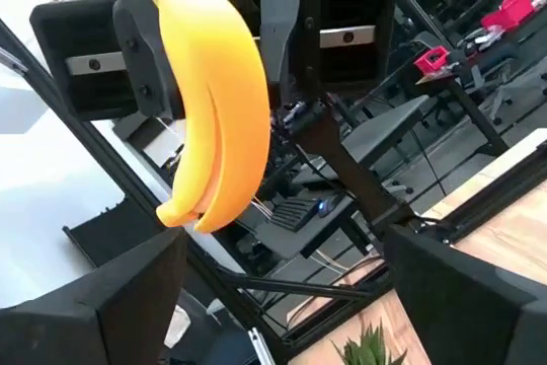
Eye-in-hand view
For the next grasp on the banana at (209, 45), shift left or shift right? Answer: left
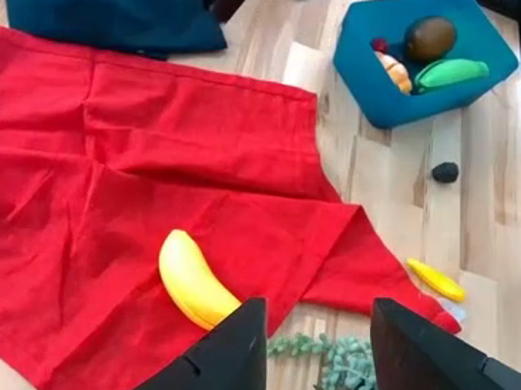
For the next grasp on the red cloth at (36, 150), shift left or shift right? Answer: left
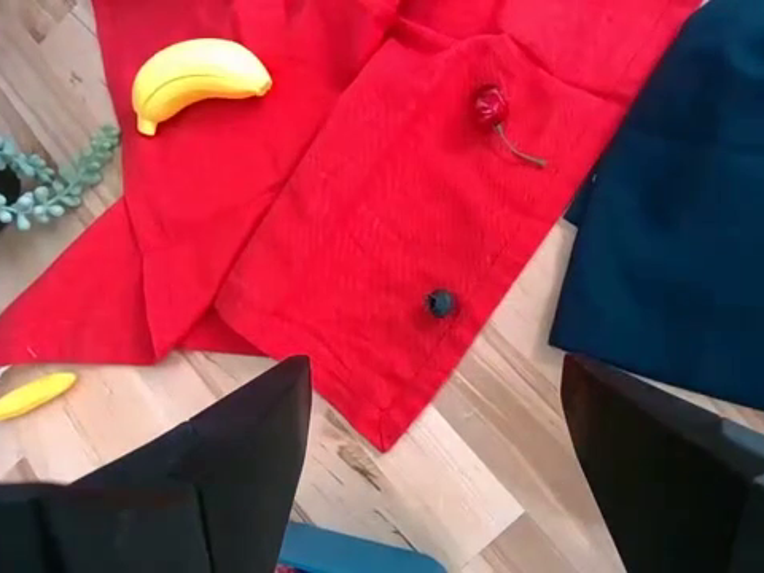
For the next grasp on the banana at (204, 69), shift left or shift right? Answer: left
